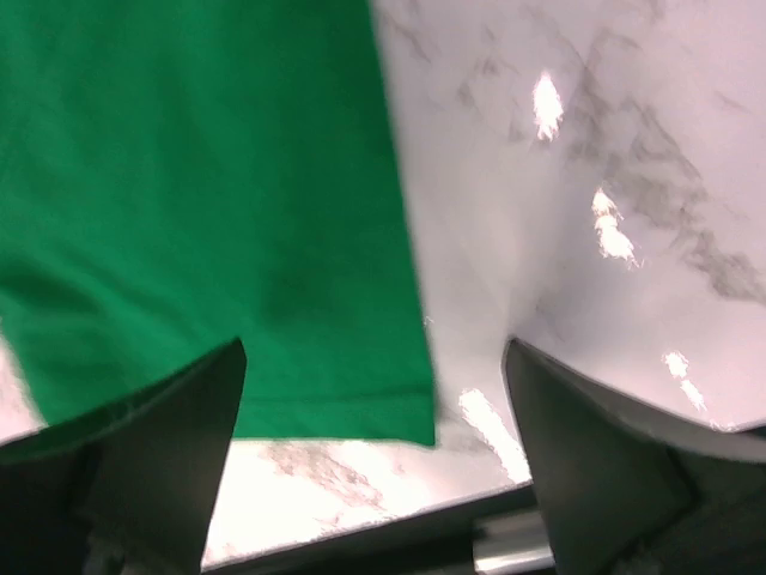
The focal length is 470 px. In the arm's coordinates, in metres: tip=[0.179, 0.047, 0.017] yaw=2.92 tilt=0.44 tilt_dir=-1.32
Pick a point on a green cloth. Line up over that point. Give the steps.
Green cloth: at (200, 194)
Going straight down, the gripper lands at: (380, 339)
Error right in the picture ≈ -0.054 m
Error up in the picture ≈ 0.047 m
Picture right, in the arm's axes = (cos(yaw), sin(yaw)) = (cos(2.92), sin(2.92)) = (-0.976, 0.220)
Picture up, in the arm's axes = (-sin(yaw), cos(yaw)) = (-0.220, -0.976)
Move = error right × picture right + error up × picture up = -0.054 × (-0.976, 0.220) + 0.047 × (-0.220, -0.976) = (0.042, -0.058) m
Goal = tip + move = (0.179, 0.047) + (0.042, -0.058) = (0.221, -0.011) m
Distance to move = √(0.042² + (-0.058)²) = 0.072 m
Lined up to begin with (within 0.02 m)? 0.072 ≥ 0.02, so no
